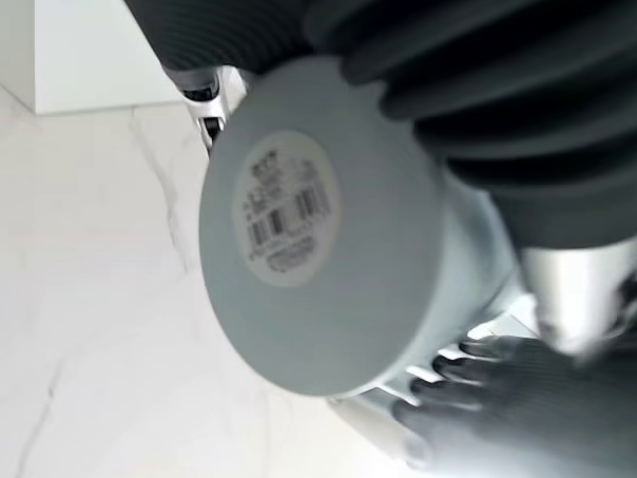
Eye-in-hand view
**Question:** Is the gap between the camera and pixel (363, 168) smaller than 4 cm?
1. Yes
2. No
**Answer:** 2

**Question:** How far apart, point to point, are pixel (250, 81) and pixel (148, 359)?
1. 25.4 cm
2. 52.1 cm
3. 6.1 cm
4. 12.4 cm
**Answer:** 2

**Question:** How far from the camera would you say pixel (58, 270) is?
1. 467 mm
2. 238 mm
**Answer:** 1

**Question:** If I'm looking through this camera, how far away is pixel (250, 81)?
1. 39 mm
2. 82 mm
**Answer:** 2

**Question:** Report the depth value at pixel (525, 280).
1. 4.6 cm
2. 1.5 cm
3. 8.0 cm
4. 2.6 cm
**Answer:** 3

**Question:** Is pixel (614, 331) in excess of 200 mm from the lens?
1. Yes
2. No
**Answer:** 2

